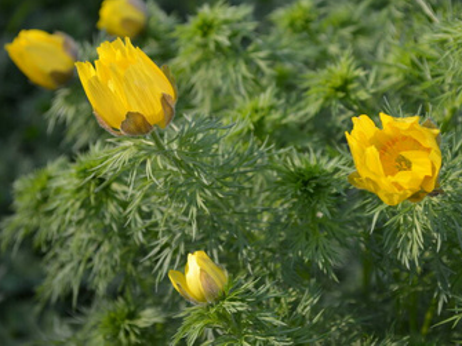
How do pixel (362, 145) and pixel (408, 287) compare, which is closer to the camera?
pixel (362, 145)
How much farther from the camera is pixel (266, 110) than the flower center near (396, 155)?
~8.1 centimeters
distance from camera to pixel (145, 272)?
~58.9 centimeters
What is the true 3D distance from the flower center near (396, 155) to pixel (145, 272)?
~18.2 centimeters
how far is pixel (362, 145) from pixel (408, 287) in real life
~10.5 centimeters
